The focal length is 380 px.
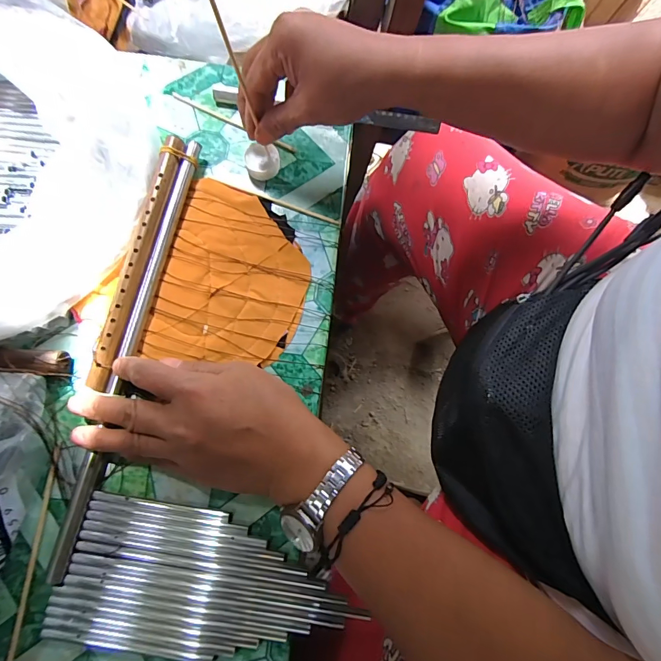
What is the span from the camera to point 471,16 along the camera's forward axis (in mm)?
463

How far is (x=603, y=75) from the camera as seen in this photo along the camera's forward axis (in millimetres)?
263

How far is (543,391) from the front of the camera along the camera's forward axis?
0.955ft

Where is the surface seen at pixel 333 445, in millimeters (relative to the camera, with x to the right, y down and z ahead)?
(2, 76, 251)

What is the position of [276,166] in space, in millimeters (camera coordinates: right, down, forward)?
(-47, -143, 331)

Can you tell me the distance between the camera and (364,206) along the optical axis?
52.0 centimetres

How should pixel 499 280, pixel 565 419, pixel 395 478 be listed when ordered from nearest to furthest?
pixel 565 419
pixel 499 280
pixel 395 478

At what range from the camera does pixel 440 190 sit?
0.416 m

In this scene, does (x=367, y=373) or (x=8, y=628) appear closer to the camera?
(x=8, y=628)

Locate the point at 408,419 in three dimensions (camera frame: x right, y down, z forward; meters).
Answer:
(0.181, 0.205, 0.878)

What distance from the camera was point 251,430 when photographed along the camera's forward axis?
0.793 feet

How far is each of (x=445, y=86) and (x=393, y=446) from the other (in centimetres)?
74.1

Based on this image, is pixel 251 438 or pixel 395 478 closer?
pixel 251 438

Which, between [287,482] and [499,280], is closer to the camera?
[287,482]

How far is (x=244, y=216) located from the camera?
323 mm

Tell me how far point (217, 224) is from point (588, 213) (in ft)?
1.222

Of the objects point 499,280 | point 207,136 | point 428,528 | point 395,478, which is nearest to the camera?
point 428,528

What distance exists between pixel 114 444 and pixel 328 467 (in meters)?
0.148

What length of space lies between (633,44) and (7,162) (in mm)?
470

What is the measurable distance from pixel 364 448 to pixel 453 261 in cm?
54.7

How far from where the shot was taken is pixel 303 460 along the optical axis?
242 millimetres

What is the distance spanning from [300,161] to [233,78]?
115mm

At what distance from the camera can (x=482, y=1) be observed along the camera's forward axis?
1.509 feet
